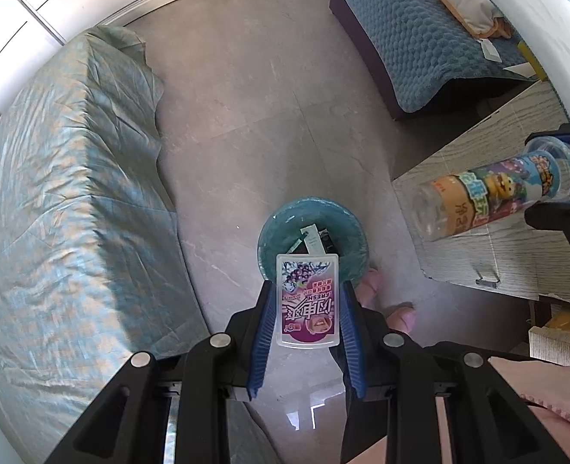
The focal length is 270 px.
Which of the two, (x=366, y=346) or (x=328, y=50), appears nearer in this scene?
(x=366, y=346)

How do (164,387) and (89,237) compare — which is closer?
(164,387)

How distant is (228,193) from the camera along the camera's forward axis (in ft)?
2.674

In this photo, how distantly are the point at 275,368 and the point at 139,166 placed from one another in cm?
76.4

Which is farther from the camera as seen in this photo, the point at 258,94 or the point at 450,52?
the point at 258,94

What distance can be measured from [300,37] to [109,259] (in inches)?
38.59

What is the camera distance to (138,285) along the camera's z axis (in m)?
0.522

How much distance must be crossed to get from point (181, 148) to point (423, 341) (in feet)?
3.538

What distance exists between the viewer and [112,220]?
0.496m

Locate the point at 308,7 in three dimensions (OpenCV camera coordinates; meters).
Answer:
(0.074, -0.972, 0.837)

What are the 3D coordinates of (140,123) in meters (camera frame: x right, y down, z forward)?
(-0.440, -0.320, 0.660)

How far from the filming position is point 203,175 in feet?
2.695

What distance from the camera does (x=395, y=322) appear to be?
73.8 centimetres

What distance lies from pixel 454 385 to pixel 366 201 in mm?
775

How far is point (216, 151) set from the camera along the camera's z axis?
0.822m

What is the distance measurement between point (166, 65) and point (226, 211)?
0.685 metres

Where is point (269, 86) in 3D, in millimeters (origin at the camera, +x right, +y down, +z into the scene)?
(-63, -506, 823)

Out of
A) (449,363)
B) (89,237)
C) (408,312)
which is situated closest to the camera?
(449,363)

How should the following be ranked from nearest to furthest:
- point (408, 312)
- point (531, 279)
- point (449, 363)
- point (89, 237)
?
1. point (449, 363)
2. point (531, 279)
3. point (89, 237)
4. point (408, 312)

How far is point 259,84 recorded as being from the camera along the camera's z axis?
0.825 meters

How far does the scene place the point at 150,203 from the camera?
0.661 metres

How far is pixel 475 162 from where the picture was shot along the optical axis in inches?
13.97

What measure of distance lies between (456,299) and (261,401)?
793 mm
